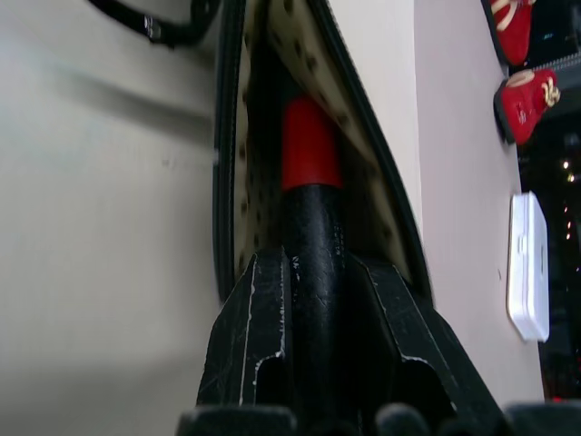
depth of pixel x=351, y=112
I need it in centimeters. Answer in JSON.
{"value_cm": 9}
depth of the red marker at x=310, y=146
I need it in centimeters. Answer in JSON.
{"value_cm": 9}
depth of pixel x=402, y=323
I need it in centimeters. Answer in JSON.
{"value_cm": 6}
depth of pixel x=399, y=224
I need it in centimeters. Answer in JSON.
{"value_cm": 9}
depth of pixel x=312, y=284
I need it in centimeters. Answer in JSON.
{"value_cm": 8}
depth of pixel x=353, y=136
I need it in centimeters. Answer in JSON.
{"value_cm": 9}
